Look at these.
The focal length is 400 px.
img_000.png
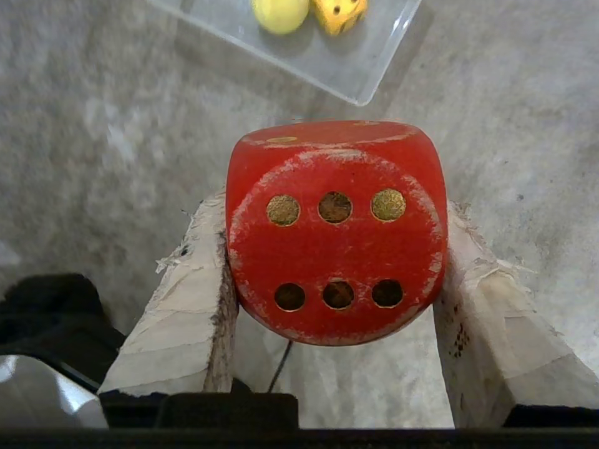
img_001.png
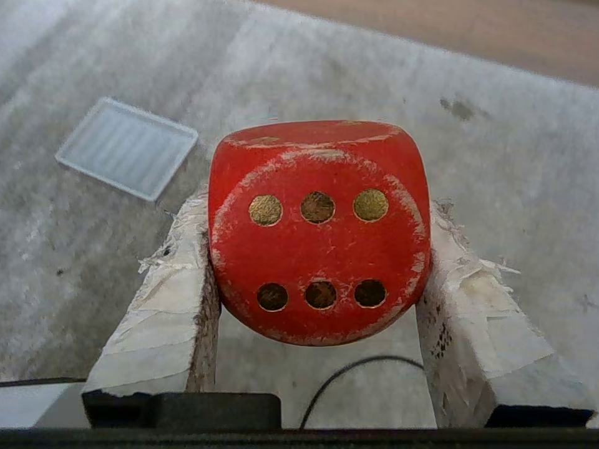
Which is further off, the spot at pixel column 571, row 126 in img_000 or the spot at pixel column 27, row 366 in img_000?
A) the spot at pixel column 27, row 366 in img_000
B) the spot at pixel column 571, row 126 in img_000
B)

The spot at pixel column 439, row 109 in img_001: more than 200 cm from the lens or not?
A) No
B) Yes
A)

